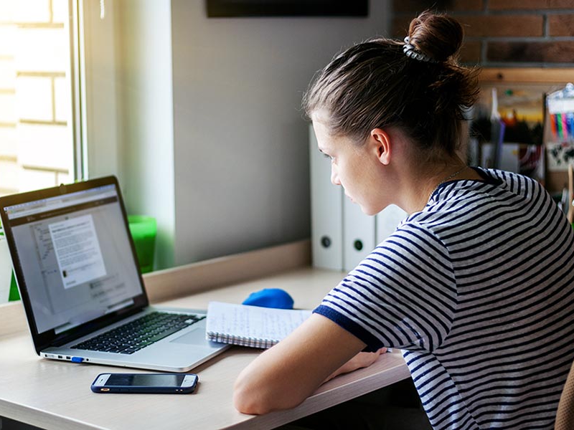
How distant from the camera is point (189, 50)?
2.02 meters

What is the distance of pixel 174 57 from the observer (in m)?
1.99

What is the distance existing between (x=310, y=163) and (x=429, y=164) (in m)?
1.10

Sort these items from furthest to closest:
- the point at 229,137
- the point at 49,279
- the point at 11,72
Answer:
the point at 229,137 > the point at 11,72 > the point at 49,279

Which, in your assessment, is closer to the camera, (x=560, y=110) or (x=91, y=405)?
(x=91, y=405)

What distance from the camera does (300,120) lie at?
2.36 meters

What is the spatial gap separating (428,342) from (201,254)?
1.06 m

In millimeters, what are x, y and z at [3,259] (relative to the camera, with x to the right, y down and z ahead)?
(-572, 90, 1673)

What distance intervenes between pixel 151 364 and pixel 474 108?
4.31 ft

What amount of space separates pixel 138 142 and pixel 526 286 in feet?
3.90

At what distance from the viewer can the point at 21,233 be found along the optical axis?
1.50 meters

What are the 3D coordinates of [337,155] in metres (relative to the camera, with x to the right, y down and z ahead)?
(0.08, -0.10, 1.34)

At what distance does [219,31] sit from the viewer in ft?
6.84

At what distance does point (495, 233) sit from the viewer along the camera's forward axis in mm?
1141

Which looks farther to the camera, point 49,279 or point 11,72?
point 11,72

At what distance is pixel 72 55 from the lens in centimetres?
192

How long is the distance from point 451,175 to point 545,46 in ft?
3.80

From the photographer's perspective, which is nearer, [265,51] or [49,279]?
[49,279]

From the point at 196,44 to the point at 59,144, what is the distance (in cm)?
41

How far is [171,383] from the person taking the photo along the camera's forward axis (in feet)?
4.26

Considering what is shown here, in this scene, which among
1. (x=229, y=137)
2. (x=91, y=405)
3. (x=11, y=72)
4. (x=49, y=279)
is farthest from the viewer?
(x=229, y=137)

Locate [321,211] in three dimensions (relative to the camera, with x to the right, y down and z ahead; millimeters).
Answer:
(92, -11, 2265)

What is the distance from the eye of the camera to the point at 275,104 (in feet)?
7.46
